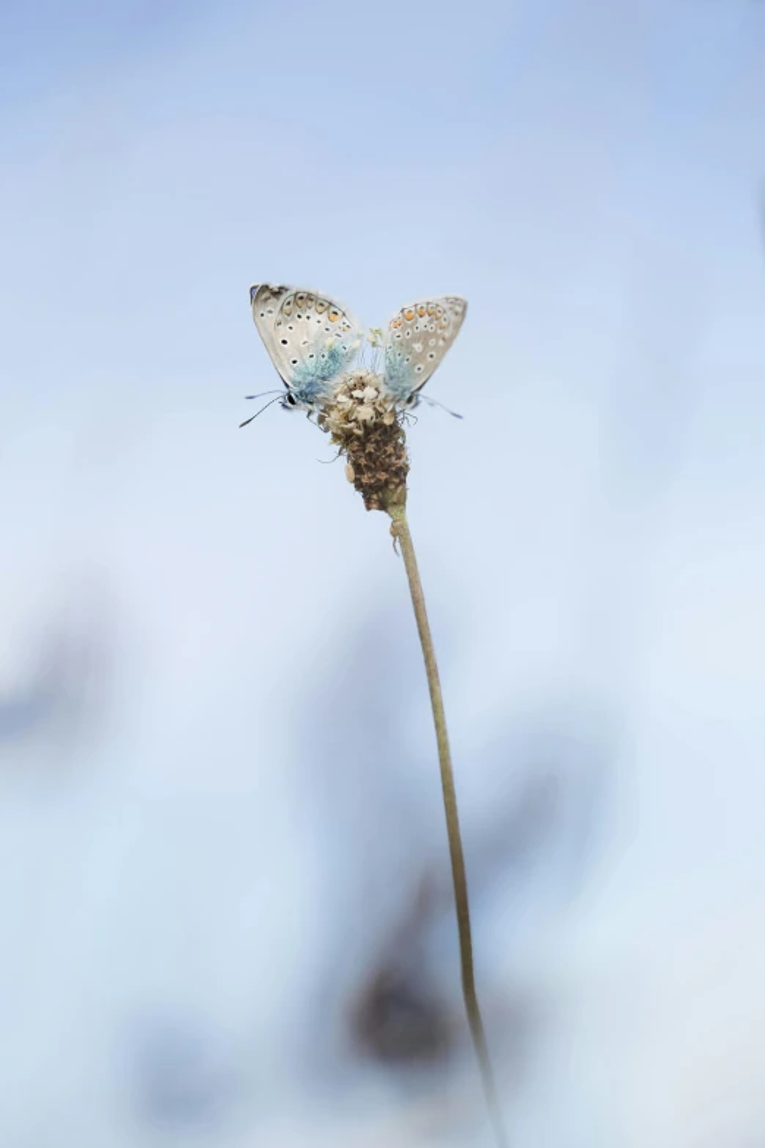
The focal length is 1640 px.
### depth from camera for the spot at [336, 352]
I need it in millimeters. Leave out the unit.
240

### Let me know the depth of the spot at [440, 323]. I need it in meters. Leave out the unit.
0.235

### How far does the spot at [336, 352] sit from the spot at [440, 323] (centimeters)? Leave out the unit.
1.6

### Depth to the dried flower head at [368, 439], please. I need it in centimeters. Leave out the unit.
22.4

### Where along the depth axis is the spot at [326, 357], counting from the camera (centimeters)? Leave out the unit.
23.9

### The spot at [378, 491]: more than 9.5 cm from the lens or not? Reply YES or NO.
YES.

